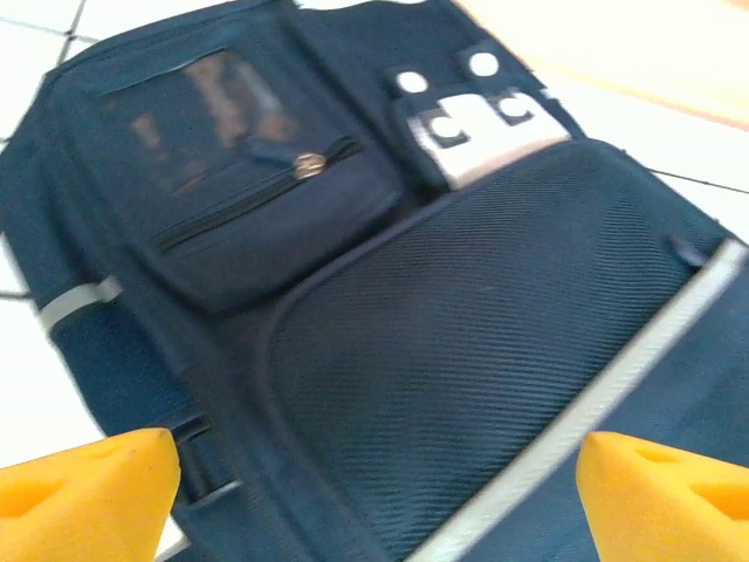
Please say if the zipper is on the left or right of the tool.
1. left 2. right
1.
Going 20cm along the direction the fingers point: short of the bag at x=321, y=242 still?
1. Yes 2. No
2.
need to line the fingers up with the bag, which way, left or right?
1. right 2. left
2.
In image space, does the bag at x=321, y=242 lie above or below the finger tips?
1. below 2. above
2.
